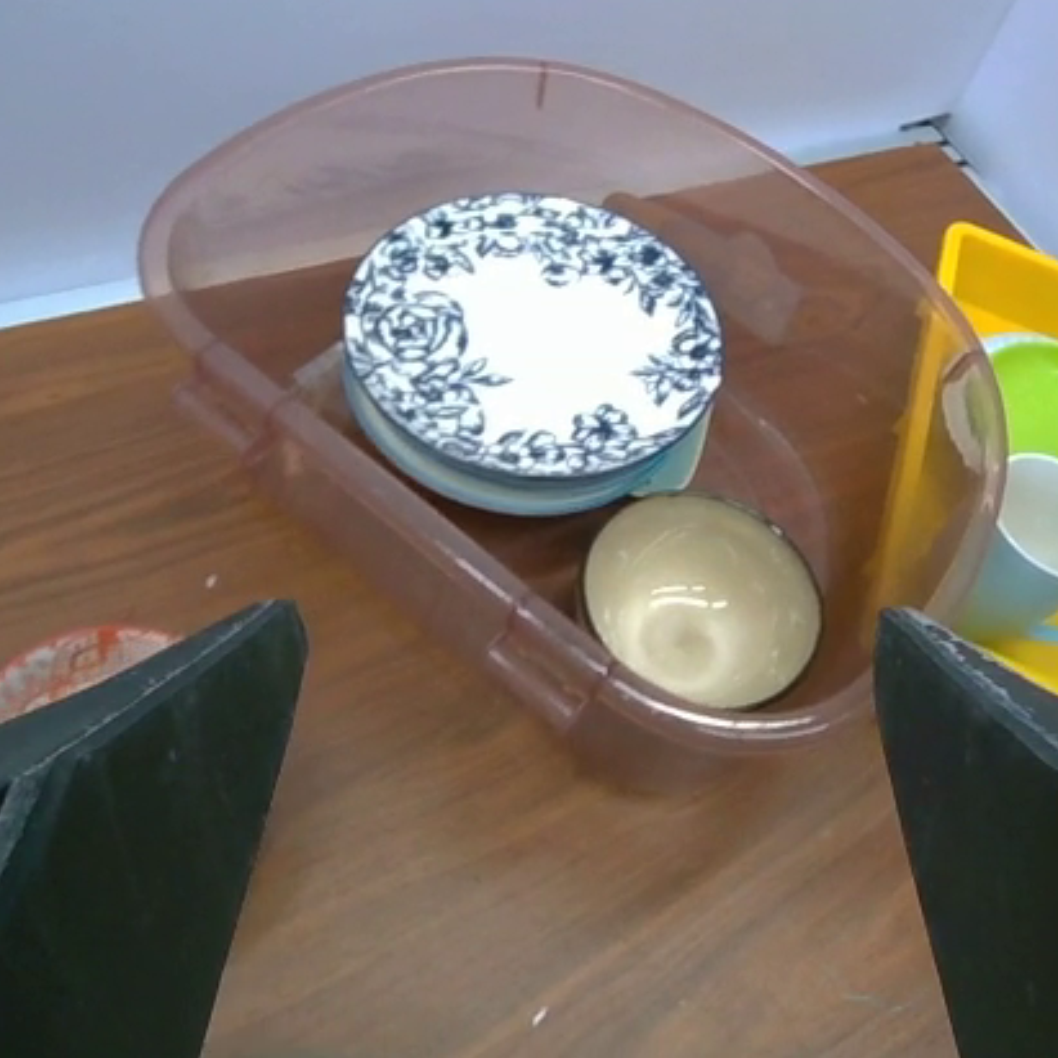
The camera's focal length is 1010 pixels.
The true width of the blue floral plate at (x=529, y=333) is 21.2 centimeters.
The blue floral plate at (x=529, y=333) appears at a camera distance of 58.8 centimeters.
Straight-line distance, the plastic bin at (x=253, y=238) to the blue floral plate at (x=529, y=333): 15.8 centimeters.
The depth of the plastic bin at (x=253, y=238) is 52.4 centimeters.
